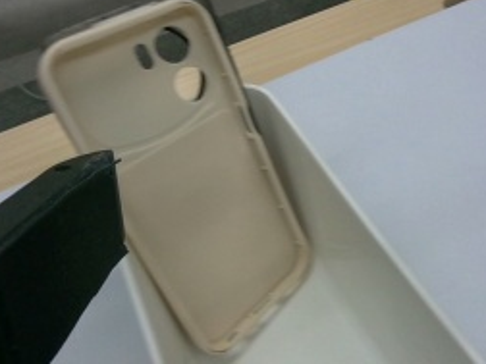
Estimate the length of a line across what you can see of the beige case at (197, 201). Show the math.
Real size ≈ 17.6 cm
Edge pixels: (111, 18), (256, 327)
Size in the image = √((256 - 111)² + (327 - 18)²) = 341 px
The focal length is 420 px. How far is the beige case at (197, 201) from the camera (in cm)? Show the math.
Distance from the camera = focal length × real size / size in the image = 420 × 17.6 / 341 = 21.7 cm
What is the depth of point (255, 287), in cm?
23.6
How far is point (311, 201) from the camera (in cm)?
22.0
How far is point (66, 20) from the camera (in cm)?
174.1
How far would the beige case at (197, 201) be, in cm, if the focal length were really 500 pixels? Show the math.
Distance from the camera = focal length × real size / size in the image = 500 × 17.6 / 341 = 25.8 cm
